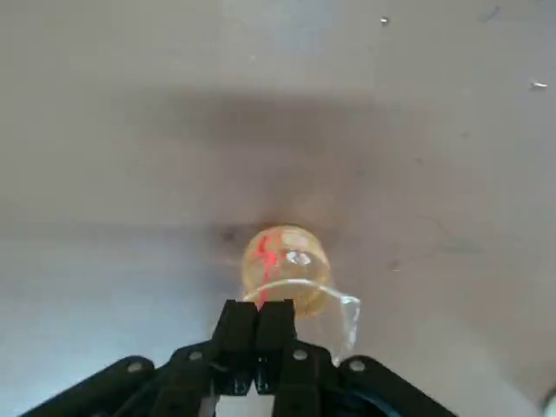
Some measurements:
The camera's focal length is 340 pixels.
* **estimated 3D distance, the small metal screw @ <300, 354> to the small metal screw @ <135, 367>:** 4.6 cm.
